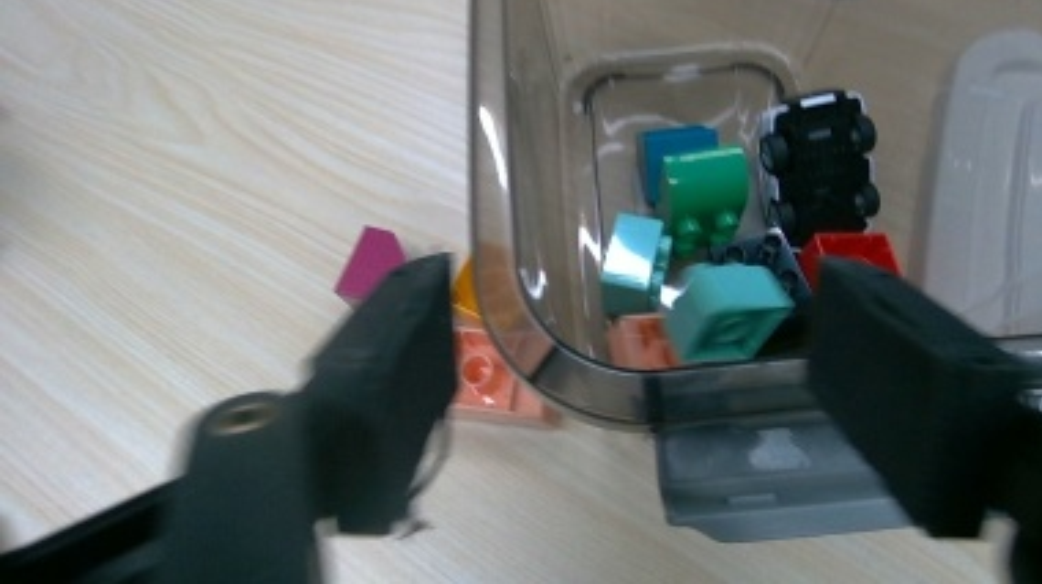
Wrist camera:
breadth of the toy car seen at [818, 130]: 0.044 m
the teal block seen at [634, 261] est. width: 0.025 m
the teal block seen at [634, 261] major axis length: 0.039 m
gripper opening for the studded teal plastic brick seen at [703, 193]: 0.033 m
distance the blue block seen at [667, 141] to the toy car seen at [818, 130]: 0.061 m
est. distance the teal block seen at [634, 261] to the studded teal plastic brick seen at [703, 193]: 0.037 m
